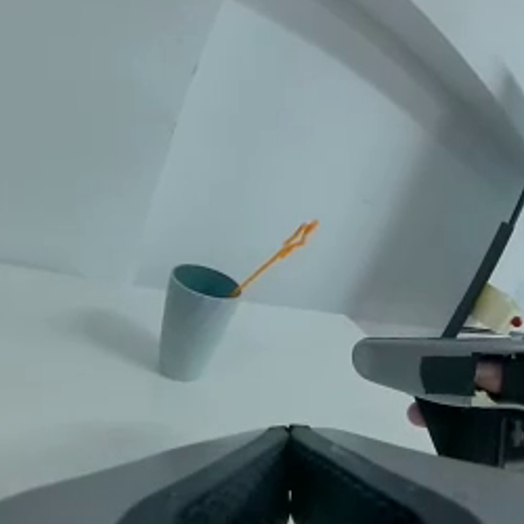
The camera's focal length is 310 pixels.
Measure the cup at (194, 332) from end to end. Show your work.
Real size ~ 12.9 cm
Edge pixels: (184, 379), (208, 269)
Size in pixels = sqrt((208 - 184)**2 + (379 - 269)**2) = 113 px
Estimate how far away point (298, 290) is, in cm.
89.7
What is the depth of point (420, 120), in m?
0.82
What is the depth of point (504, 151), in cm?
105.3
